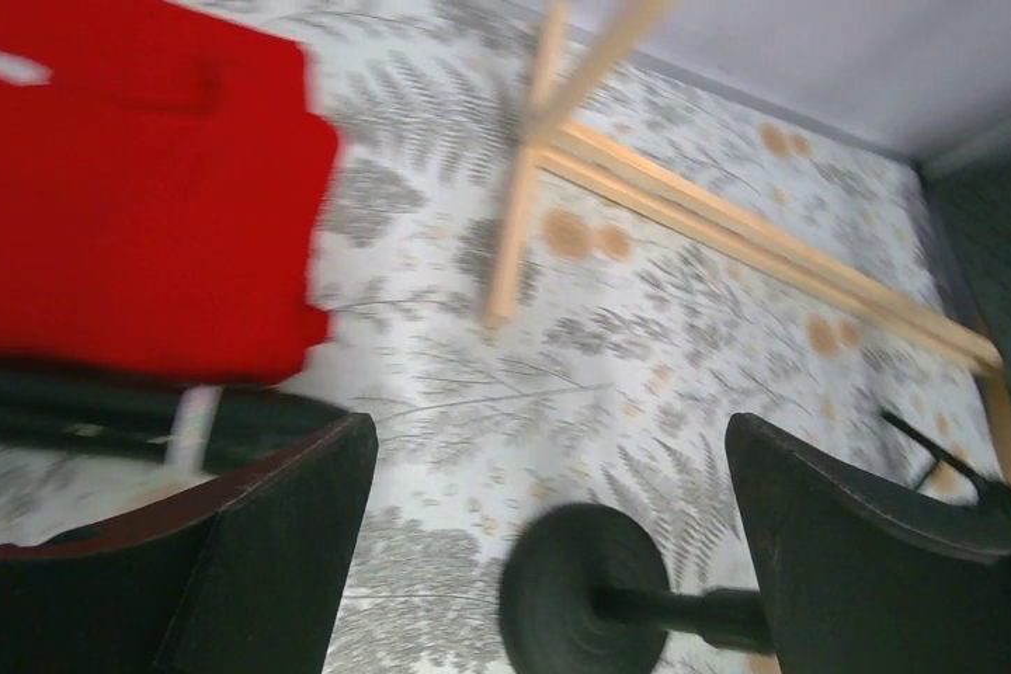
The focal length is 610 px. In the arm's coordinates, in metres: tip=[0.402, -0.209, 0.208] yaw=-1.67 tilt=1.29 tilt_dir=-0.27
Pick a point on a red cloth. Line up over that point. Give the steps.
Red cloth: at (149, 164)
Spot straight below the gripper: (366, 499)
Offset right in the image ≈ -0.123 m
Offset up in the image ≈ 0.142 m
Image right, in the arm's axes = (cos(yaw), sin(yaw)) = (cos(-1.67), sin(-1.67)) = (-0.099, -0.995)
Image up, in the arm's axes = (-sin(yaw), cos(yaw)) = (0.995, -0.099)
Move = offset right × image right + offset up × image up = -0.123 × (-0.099, -0.995) + 0.142 × (0.995, -0.099) = (0.153, 0.108) m
Goal = tip + move = (0.402, -0.209) + (0.153, 0.108) = (0.555, -0.101) m
Distance to move = √(0.153² + 0.108²) = 0.187 m
Lined up already (within 0.02 m)? 0.187 ≥ 0.02, so no
